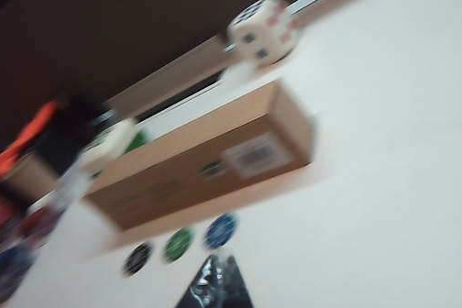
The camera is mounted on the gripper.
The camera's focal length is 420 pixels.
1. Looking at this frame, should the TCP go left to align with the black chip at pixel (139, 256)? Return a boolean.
true
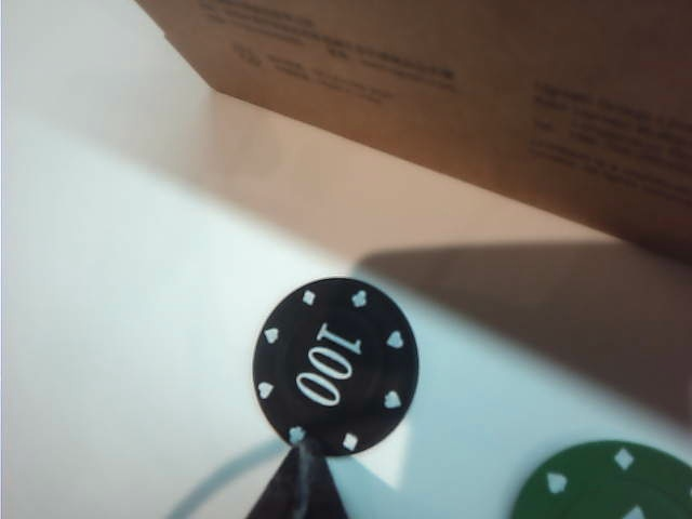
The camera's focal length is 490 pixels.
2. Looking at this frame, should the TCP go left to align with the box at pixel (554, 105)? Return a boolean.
false
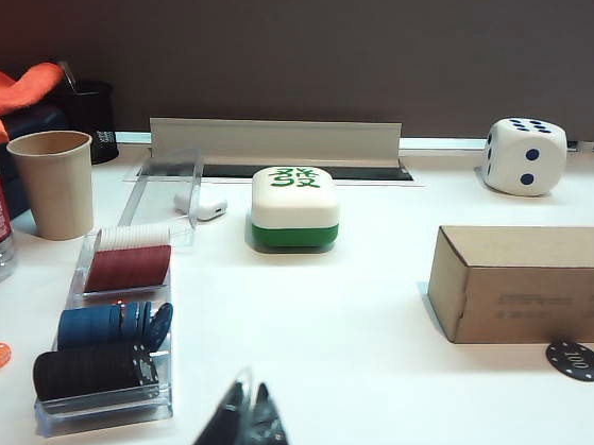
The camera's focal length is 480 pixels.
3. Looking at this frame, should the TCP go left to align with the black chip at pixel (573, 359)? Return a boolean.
false
